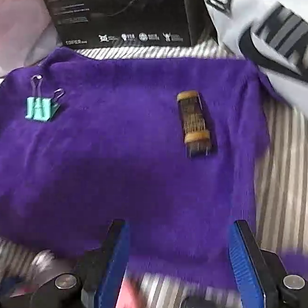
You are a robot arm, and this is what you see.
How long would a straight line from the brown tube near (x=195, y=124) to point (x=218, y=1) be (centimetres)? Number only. 14.0
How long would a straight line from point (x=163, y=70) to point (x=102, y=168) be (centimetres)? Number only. 12.2
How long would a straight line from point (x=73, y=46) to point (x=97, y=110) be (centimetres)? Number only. 17.5
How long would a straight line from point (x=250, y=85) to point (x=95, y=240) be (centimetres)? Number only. 19.0
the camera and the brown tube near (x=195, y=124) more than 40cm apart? No.
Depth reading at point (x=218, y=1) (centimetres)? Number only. 27.1
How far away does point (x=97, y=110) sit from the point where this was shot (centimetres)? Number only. 31.8
